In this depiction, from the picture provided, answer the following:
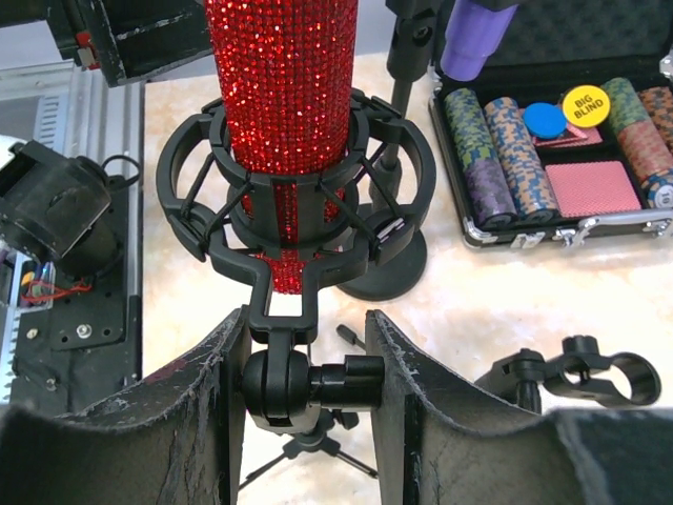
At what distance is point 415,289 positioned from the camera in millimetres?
465

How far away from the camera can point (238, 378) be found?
0.111 meters

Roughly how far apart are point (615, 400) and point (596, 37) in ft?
1.596

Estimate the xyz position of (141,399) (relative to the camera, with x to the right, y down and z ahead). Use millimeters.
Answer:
(-33, 25, 76)

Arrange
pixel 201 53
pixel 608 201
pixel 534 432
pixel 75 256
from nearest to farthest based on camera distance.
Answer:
pixel 534 432 → pixel 201 53 → pixel 75 256 → pixel 608 201

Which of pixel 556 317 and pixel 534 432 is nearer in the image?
pixel 534 432

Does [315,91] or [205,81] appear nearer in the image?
[315,91]

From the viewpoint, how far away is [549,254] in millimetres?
487

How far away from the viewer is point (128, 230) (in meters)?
0.485

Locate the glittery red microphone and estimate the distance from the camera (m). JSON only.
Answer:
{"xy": [282, 85], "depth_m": 0.117}

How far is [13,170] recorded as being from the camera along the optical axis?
1.175ft

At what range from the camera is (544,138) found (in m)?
0.533

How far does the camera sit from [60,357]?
0.419 metres

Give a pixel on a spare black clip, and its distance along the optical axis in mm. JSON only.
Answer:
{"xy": [583, 380], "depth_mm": 243}

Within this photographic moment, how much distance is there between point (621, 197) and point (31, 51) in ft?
2.431

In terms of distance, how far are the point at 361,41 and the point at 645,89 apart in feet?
1.201

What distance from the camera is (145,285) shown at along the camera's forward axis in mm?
463

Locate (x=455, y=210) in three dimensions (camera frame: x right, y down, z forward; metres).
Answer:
(0.132, -0.046, 0.509)

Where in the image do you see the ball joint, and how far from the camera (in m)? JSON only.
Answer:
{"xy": [282, 384], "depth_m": 0.111}

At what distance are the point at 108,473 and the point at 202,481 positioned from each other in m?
0.032
